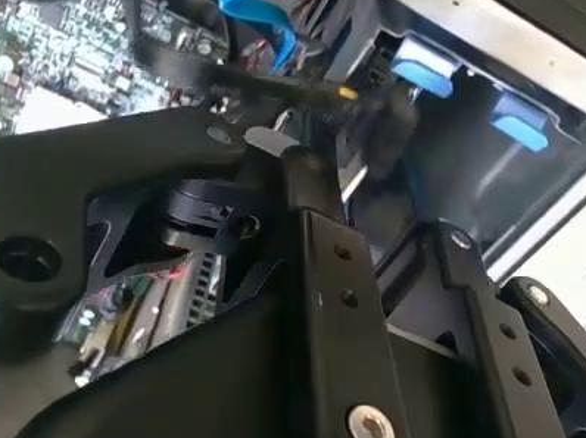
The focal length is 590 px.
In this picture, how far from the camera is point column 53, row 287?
approximately 2.7 inches
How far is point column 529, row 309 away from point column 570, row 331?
approximately 0.3 inches
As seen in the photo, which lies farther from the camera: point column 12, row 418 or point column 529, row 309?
point column 529, row 309
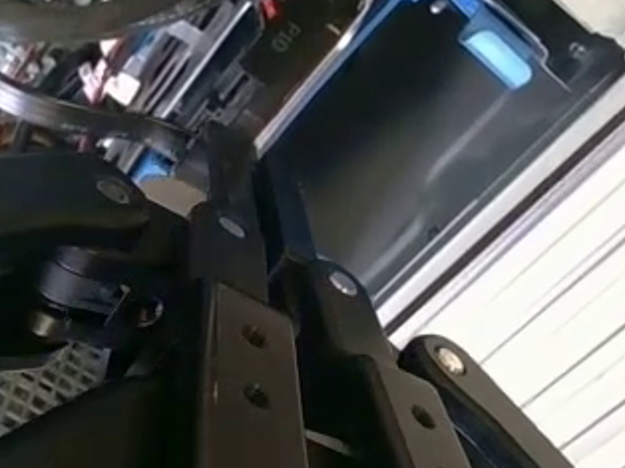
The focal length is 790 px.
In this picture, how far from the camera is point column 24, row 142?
approximately 9.9 inches
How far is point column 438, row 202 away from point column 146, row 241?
approximately 4.3 inches
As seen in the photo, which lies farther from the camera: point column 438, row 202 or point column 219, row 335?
point column 438, row 202
